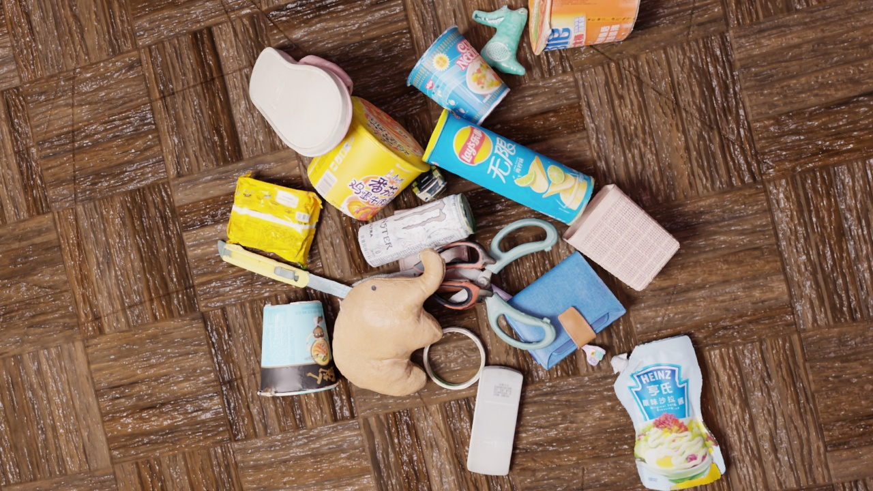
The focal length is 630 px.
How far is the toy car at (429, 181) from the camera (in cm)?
82.4
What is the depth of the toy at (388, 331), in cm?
81.4
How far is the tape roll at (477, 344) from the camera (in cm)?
86.7
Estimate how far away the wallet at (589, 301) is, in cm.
81.8
